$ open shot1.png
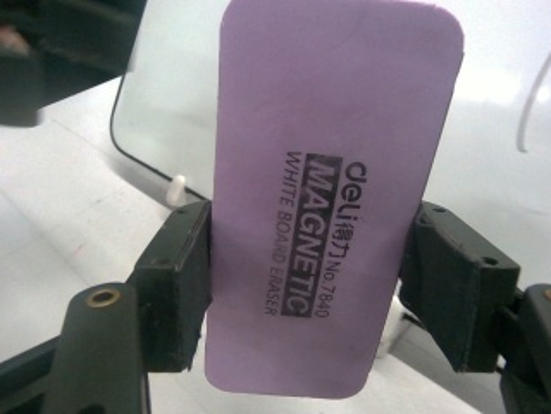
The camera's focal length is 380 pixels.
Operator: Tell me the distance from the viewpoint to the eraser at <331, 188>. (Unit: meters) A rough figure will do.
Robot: 0.09
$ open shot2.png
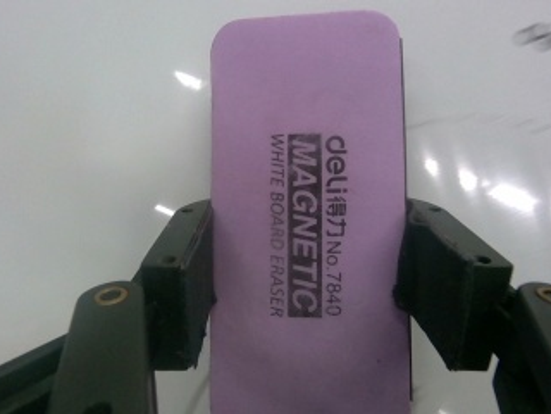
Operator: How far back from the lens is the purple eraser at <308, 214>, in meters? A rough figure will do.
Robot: 0.09
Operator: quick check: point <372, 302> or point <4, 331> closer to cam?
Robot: point <372, 302>
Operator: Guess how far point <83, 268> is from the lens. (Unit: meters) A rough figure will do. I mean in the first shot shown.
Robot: 0.26
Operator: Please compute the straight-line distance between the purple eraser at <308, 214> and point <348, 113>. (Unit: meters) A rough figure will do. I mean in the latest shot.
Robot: 0.03
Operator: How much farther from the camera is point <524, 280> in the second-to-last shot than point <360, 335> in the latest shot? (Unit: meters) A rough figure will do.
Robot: 0.06
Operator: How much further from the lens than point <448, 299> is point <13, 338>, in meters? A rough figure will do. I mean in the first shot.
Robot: 0.14
